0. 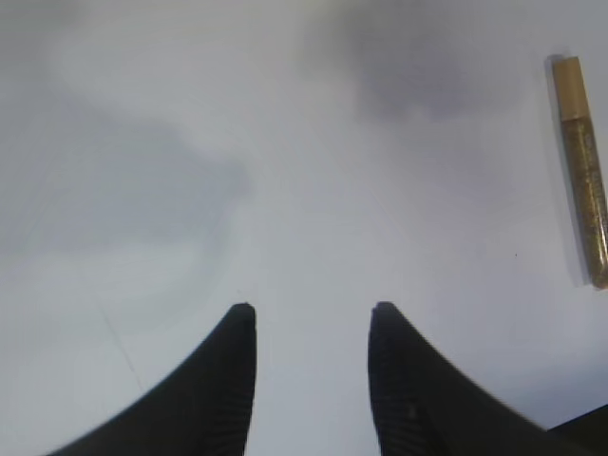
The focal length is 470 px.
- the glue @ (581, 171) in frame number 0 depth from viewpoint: 0.255 meters.
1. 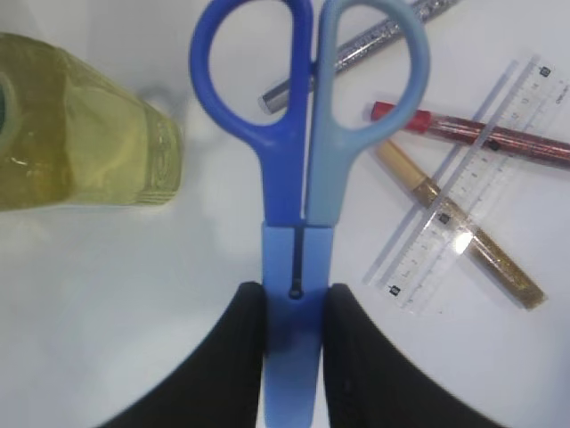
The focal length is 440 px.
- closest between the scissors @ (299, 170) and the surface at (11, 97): The scissors @ (299, 170).
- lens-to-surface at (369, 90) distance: 0.265 meters.
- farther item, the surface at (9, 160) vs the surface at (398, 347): The surface at (398, 347).
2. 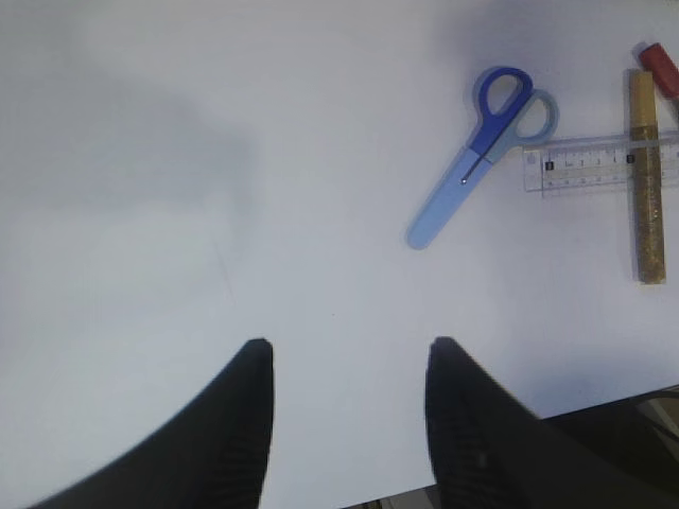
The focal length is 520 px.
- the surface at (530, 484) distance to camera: 0.066 meters.
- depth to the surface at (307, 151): 0.316 meters.
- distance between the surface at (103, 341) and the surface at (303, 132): 0.177 meters.
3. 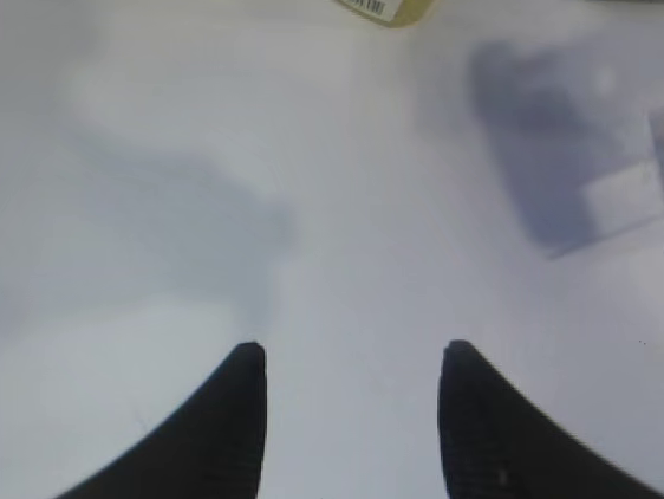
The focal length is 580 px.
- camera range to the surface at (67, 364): 0.257 meters.
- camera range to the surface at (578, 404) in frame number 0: 0.279 meters.
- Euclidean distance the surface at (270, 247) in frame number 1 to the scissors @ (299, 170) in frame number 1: 0.021 meters.
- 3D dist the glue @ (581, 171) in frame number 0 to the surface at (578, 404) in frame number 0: 0.138 meters.
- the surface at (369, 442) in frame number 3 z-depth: 0.263 meters.
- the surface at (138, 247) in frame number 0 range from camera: 0.243 meters.
